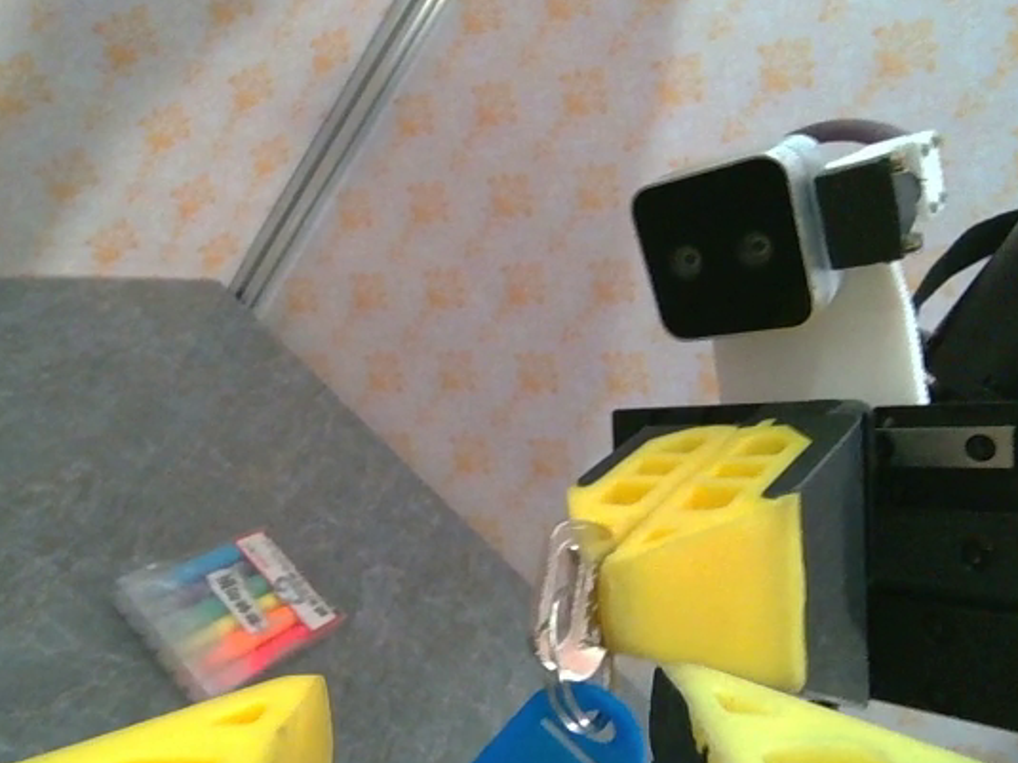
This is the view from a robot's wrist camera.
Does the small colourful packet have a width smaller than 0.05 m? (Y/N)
N
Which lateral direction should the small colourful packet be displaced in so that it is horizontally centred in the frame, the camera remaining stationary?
right
